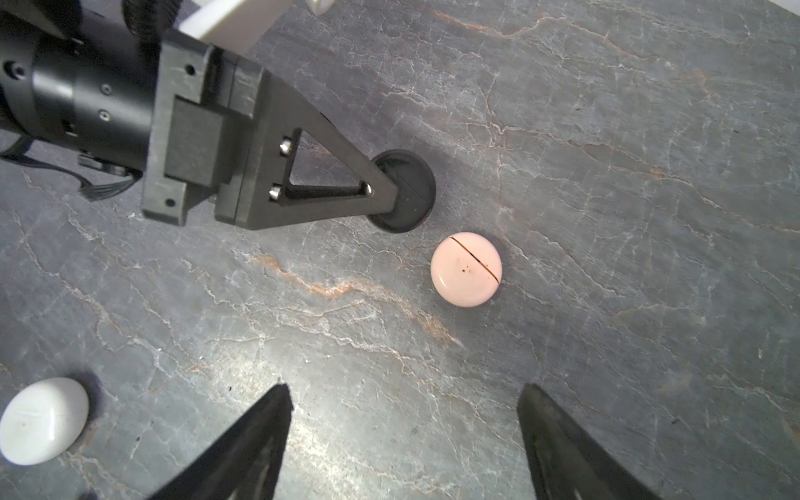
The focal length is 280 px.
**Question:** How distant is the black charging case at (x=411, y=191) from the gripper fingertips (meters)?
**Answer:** approximately 0.114 meters

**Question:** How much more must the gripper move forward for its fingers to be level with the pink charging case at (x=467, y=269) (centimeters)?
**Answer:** approximately 10.1 centimeters

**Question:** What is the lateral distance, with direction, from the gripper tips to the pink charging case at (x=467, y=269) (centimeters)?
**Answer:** right 4.5 centimeters

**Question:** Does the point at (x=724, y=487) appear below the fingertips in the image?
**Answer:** yes

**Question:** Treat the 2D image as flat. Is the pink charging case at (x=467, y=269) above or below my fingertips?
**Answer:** above

